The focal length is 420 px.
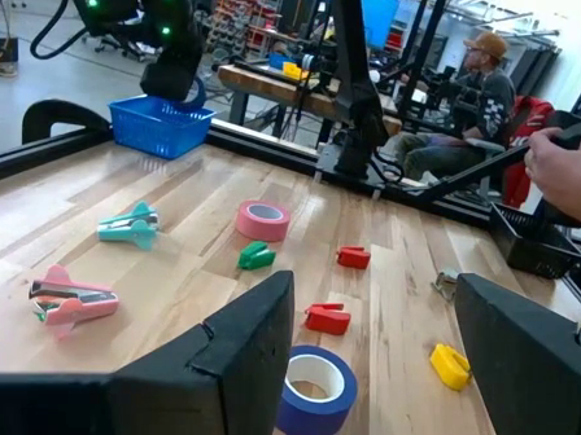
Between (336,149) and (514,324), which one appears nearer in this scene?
(514,324)

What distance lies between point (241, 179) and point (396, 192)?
0.292 meters

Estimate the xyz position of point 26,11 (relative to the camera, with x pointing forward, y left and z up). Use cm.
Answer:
(433.7, 248.5, 196.5)

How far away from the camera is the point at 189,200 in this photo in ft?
1.897

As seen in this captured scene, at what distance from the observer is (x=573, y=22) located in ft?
10.978

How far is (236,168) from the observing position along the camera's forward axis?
0.735 m

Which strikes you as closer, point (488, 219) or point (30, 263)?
point (30, 263)

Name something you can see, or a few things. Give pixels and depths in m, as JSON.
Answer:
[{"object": "pink staple remover", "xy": [73, 301], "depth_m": 0.326}]

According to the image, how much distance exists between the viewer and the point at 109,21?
1.779 feet

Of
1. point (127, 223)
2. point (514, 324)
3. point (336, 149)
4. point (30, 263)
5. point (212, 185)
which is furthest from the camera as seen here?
point (336, 149)

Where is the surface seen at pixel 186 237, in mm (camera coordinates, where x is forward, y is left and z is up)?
(486, 115, -23)

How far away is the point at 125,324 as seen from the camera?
1.120 ft

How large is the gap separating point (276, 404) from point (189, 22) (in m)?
0.587

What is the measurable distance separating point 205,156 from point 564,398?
2.405 ft

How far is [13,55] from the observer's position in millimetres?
3682

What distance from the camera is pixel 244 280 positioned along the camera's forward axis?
43.6 cm

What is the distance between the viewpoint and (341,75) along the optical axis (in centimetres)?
69.9

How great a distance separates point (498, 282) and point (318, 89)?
64.3cm
